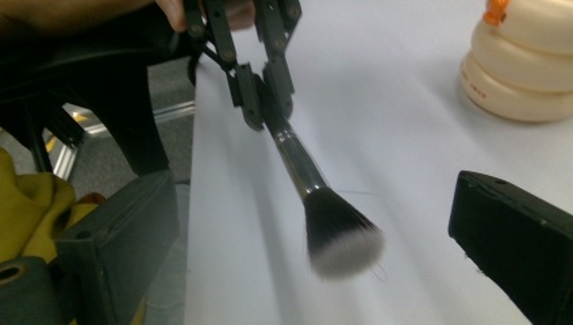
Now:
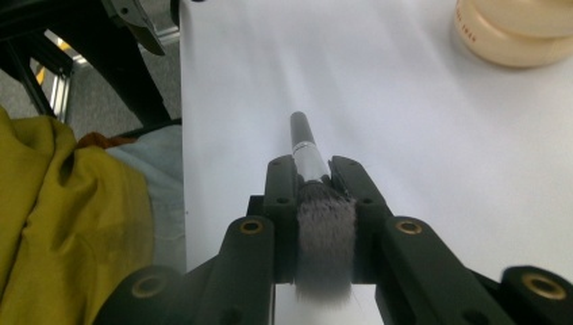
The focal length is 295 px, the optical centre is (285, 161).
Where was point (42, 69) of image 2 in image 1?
[53, 139]
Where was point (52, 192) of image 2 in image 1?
[39, 245]
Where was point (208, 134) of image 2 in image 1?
[218, 186]
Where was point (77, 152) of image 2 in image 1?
[75, 207]
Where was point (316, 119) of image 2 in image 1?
[332, 172]
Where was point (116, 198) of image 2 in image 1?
hidden
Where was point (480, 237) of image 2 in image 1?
hidden
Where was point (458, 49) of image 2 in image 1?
[468, 107]
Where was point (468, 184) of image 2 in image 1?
hidden
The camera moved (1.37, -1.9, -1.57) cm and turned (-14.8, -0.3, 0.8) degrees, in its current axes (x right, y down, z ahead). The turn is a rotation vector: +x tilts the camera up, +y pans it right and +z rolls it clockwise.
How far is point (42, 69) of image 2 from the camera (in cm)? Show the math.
Same point in image 1: (53, 139)
Lens distortion: small
Without the rotation = (53, 139) rotated by (14.8, 0.3, -0.8) degrees = (42, 63)
Disparity in y = 63 − 69 = -6 px, too small to triangulate
Depth ≈ 123.1 cm
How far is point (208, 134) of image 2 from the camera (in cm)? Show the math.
Same point in image 1: (218, 186)
Lens distortion: small
Without the rotation = (218, 186) rotated by (14.8, 0.3, -0.8) degrees = (219, 110)
Disparity in y = 110 − 134 = -24 px
Pixels from centre = 110 − 161 = -51 px
Depth = (focal length × move down − pixels from centre × move ahead) ÷ disparity = (295 × (-1.9) − (-51) × (-1.57)) ÷ (-24) = (-560.5 − 80.07) ÷ (-24) = -640.57 ÷ (-24) = 26.7 cm
